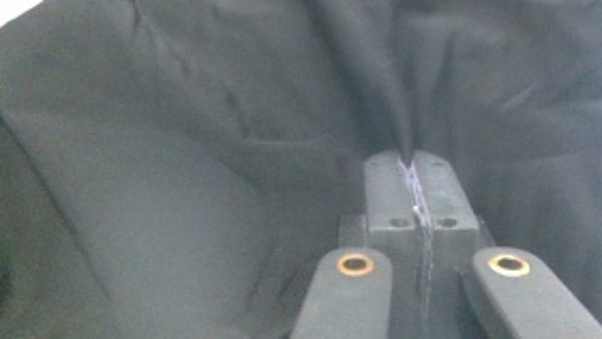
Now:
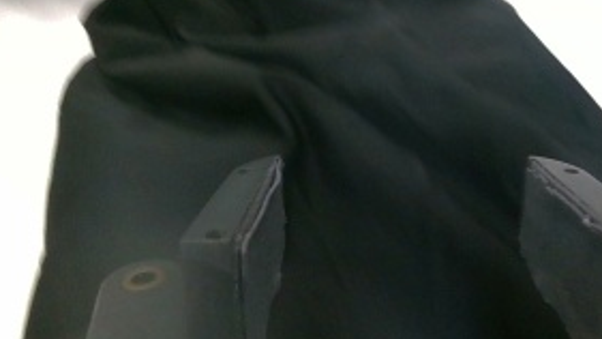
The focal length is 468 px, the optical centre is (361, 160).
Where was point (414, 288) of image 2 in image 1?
out of view
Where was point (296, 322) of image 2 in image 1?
out of view
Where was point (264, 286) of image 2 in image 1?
on the gripper
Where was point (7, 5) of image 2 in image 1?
out of view
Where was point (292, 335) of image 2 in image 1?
out of view
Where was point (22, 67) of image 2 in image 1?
out of view
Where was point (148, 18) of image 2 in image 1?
out of view
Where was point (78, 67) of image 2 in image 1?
out of view
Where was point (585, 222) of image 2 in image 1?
on the gripper
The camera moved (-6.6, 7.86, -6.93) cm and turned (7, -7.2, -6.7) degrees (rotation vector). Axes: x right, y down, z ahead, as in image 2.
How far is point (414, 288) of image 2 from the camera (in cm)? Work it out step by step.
Same point in image 1: out of view, so can't triangulate
Depth by eye ~ 15.0 cm
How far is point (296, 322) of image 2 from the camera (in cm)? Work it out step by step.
Same point in image 1: out of view, so can't triangulate
Depth by eye ~ 14.3 cm
